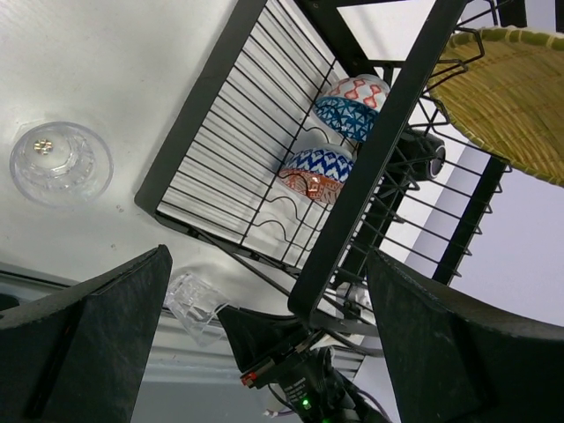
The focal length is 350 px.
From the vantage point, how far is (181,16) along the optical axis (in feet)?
1.071

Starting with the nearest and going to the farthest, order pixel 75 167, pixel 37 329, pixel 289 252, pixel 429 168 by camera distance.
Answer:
1. pixel 37 329
2. pixel 75 167
3. pixel 429 168
4. pixel 289 252

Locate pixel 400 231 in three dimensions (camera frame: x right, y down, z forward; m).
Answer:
(0.282, 0.042, 0.811)

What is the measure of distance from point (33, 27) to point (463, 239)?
0.412 m

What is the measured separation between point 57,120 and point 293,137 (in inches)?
10.58

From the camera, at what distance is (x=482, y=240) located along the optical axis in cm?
84.6

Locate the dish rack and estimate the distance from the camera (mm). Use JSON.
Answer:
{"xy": [397, 115], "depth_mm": 194}

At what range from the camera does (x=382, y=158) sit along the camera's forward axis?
191 millimetres

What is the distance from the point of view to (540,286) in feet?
2.453

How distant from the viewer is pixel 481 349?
0.063 metres

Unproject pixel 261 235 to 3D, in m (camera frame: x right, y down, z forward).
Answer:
(-0.028, 0.031, 0.491)

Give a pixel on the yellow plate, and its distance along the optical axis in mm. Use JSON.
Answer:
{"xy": [503, 96], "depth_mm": 262}

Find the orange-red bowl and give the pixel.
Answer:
[313, 175]

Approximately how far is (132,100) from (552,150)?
365 millimetres

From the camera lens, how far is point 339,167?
40.1 centimetres

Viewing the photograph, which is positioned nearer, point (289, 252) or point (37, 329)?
point (37, 329)

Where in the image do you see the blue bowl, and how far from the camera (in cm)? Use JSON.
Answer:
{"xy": [353, 106], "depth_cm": 41.5}

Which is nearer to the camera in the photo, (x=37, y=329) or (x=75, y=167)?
(x=37, y=329)

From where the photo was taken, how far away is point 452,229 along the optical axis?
2.927ft

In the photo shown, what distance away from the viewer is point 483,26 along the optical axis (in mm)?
201

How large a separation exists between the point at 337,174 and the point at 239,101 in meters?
0.141
